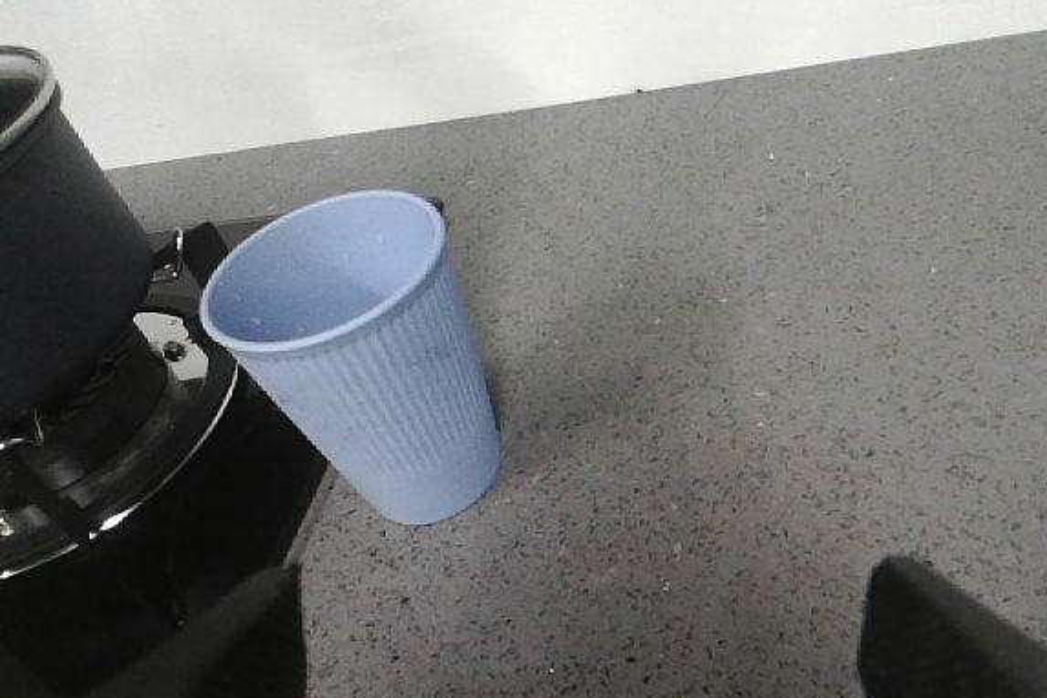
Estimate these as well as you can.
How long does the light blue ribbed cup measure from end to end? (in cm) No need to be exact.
12 centimeters

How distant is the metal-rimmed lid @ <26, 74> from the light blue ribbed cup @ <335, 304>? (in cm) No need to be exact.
16 centimeters

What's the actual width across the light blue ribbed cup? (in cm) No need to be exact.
7 centimeters

